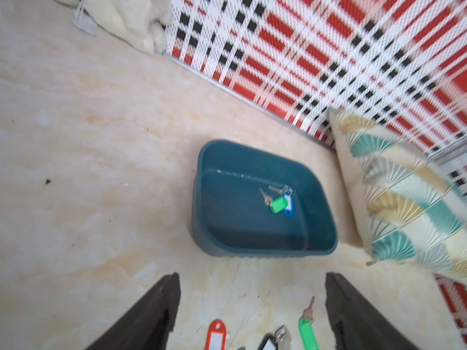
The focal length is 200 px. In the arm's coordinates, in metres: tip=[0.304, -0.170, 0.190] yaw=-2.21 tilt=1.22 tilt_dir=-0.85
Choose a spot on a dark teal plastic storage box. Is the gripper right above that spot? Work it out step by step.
Dark teal plastic storage box: at (235, 226)
Where the gripper would land: (167, 320)
Gap right in the image ≈ 0.075 m
Gap up in the image ≈ 0.118 m
Image right, in the arm's axes = (cos(yaw), sin(yaw)) = (cos(-2.21), sin(-2.21)) = (-0.597, -0.803)
Image up, in the arm's axes = (-sin(yaw), cos(yaw)) = (0.803, -0.597)
Move = gap right × image right + gap up × image up = 0.075 × (-0.597, -0.803) + 0.118 × (0.803, -0.597) = (0.050, -0.131) m
New position = tip + move = (0.304, -0.170) + (0.050, -0.131) = (0.354, -0.301) m
Length of the move = √(0.050² + (-0.131)²) = 0.140 m
Lined up (within 0.02 m)? 0.140 ≥ 0.02, so no
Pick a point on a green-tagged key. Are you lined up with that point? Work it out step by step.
Green-tagged key: at (280, 203)
Where the gripper would land: (167, 320)
Gap right in the image ≈ 0.165 m
Gap up in the image ≈ 0.182 m
Image right, in the arm's axes = (cos(yaw), sin(yaw)) = (cos(-2.21), sin(-2.21)) = (-0.597, -0.803)
Image up, in the arm's axes = (-sin(yaw), cos(yaw)) = (0.803, -0.597)
Move = gap right × image right + gap up × image up = 0.165 × (-0.597, -0.803) + 0.182 × (0.803, -0.597) = (0.048, -0.241) m
New position = tip + move = (0.304, -0.170) + (0.048, -0.241) = (0.352, -0.411) m
Length of the move = √(0.048² + (-0.241)²) = 0.246 m
Lined up (within 0.02 m)? 0.246 ≥ 0.02, so no
